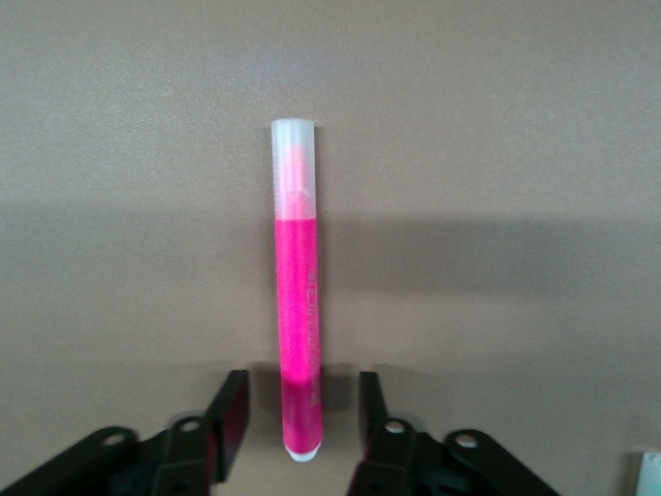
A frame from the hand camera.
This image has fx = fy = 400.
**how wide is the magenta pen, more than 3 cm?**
No

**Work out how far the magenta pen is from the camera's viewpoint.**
14.7 cm

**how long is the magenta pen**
13.1 cm

